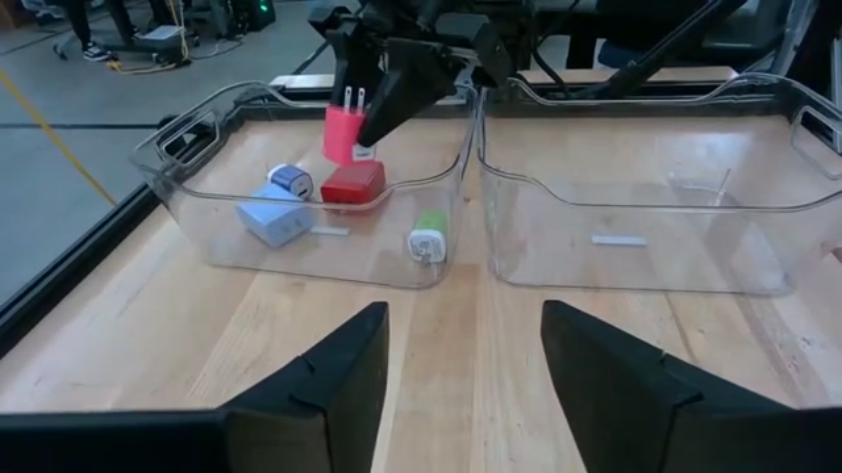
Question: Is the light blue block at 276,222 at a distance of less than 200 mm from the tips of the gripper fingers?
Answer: No.

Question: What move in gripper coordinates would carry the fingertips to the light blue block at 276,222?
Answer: 121 mm to the left, 40 mm down, 206 mm forward.

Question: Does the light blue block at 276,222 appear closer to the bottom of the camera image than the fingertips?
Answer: No.

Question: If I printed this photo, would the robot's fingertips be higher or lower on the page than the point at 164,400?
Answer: Higher.

